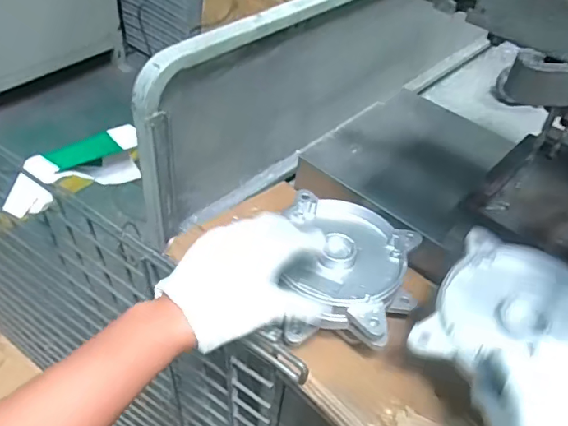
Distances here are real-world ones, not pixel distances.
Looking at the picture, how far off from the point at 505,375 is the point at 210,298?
0.23m

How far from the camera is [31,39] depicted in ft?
6.16

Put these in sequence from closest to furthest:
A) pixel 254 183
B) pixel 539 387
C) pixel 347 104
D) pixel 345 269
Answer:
1. pixel 539 387
2. pixel 345 269
3. pixel 254 183
4. pixel 347 104

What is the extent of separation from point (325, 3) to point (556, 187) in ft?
1.08

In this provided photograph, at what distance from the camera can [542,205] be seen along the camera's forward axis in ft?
1.76

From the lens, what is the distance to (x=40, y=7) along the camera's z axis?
1829 mm

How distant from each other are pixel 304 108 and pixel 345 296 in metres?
0.33

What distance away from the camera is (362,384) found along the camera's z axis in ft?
1.63

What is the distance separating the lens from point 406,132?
2.282 ft

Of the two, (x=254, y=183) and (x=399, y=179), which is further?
(x=254, y=183)

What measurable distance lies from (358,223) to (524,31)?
270 millimetres

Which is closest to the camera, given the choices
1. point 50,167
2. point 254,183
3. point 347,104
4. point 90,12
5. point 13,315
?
point 50,167

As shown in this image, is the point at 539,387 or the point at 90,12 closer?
the point at 539,387

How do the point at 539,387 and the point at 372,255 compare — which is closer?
the point at 539,387

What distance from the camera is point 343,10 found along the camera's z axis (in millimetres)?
641

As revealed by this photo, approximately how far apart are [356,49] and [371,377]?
1.521ft

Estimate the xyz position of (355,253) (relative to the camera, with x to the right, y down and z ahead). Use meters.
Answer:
(0.073, 0.042, 0.517)

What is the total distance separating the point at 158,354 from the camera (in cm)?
36.8

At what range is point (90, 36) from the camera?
6.631ft

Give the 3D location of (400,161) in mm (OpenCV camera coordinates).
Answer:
(154, -67, 666)

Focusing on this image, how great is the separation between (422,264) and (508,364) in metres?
0.26

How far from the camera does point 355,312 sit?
467mm

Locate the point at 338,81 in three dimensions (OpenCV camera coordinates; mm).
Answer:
(80, -195, 749)
